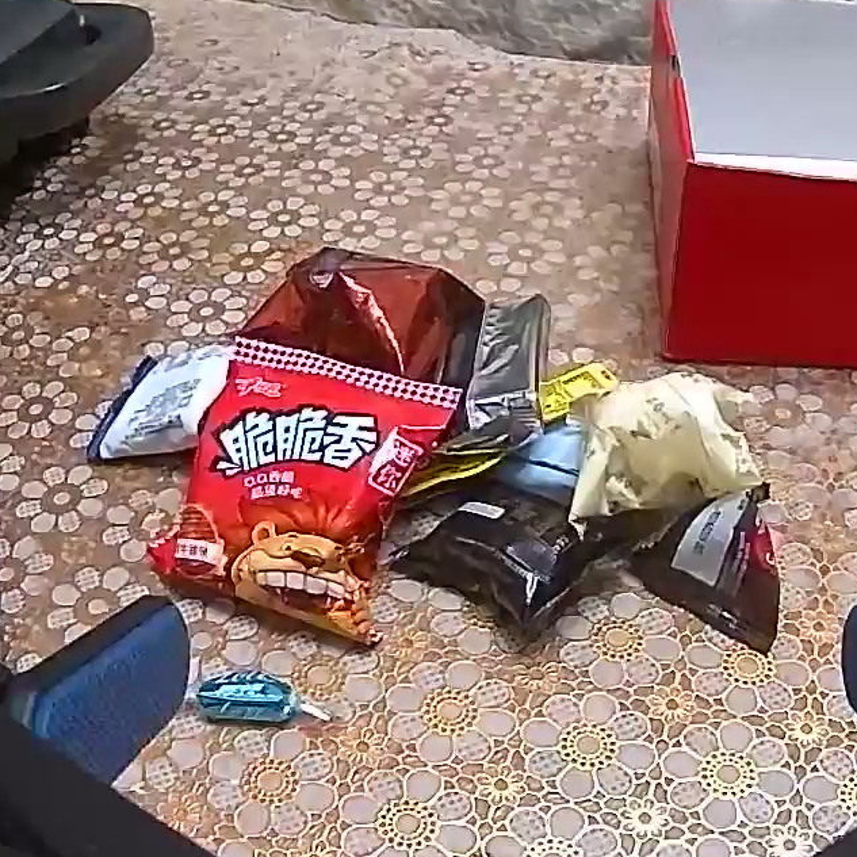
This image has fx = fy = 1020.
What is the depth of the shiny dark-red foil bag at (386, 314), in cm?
46.1
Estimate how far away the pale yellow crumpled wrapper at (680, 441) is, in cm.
36.2
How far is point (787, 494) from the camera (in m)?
0.416
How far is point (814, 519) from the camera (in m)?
0.405
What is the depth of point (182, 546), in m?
0.365
